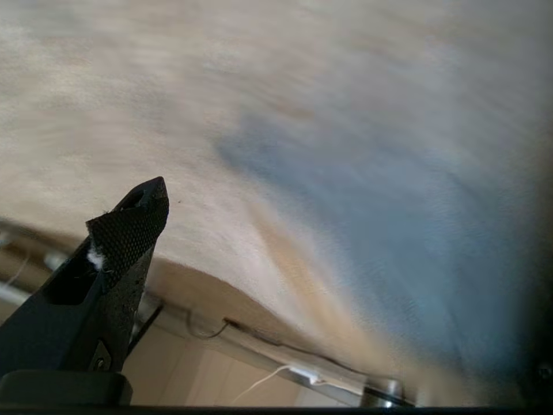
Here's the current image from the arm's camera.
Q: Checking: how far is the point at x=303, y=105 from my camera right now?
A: About 0.12 m.
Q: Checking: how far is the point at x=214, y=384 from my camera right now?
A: About 2.49 m.
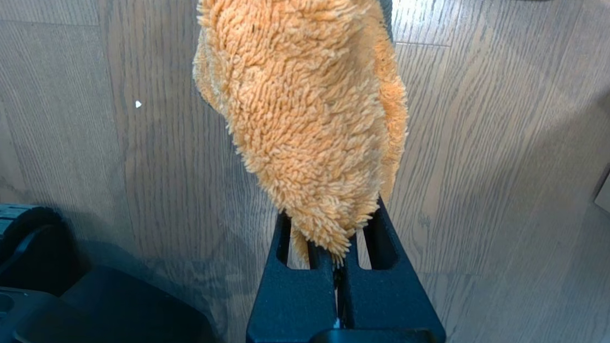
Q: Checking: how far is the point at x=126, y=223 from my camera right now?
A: About 0.47 m.
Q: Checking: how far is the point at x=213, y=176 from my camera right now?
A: About 0.44 m.
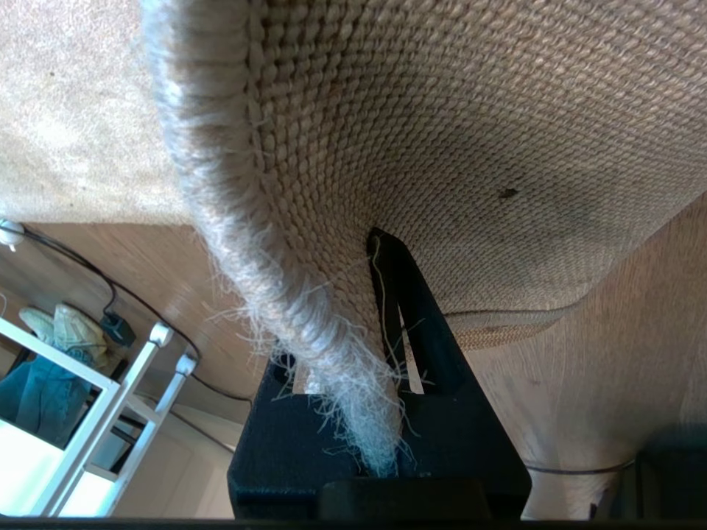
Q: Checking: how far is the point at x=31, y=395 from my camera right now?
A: About 1.15 m.
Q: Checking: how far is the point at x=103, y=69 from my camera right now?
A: About 0.39 m.
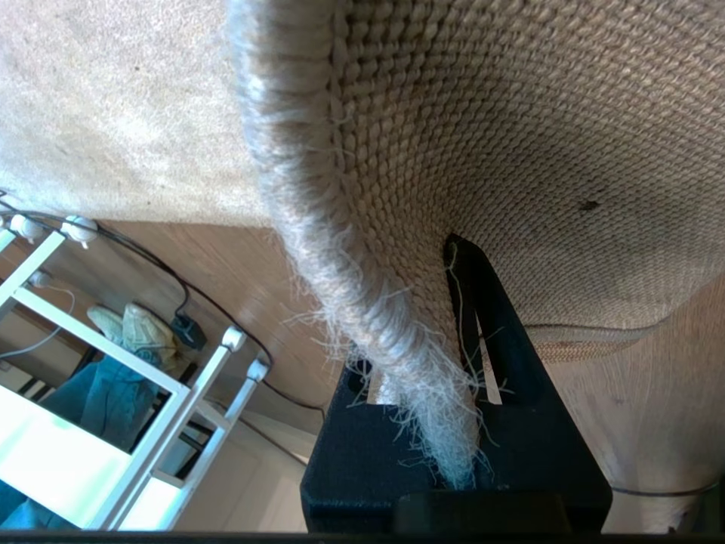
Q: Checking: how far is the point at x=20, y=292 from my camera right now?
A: About 0.82 m.
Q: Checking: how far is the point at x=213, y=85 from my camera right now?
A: About 0.42 m.
